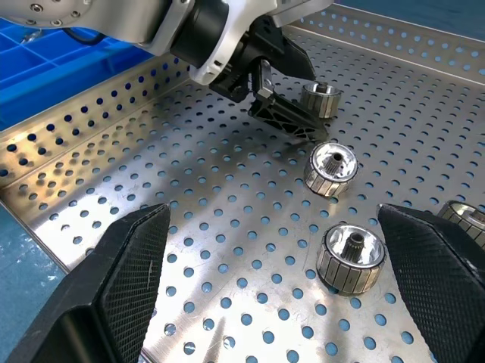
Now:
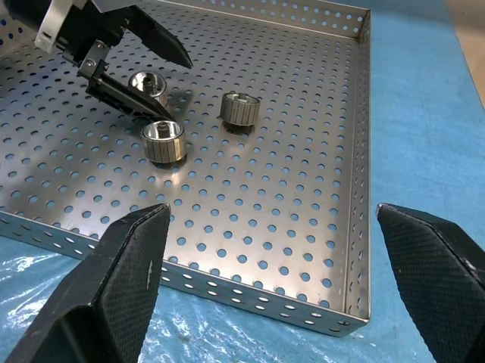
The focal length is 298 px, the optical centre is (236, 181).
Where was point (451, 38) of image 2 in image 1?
out of view
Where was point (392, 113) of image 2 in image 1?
out of view
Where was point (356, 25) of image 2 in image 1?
out of view
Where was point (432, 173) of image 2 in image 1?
out of view
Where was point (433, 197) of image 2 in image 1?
out of view
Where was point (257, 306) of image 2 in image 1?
out of view
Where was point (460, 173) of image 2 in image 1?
out of view
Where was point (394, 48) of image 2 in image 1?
out of view
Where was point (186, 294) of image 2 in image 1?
out of view
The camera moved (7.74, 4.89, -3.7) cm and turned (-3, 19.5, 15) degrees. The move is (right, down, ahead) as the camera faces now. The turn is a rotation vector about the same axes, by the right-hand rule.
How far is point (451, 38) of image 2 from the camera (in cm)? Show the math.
Same point in image 1: out of view, so can't triangulate
Estimated depth: about 44.4 cm
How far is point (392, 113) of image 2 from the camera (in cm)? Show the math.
Same point in image 1: out of view, so can't triangulate
Estimated depth: about 31.1 cm
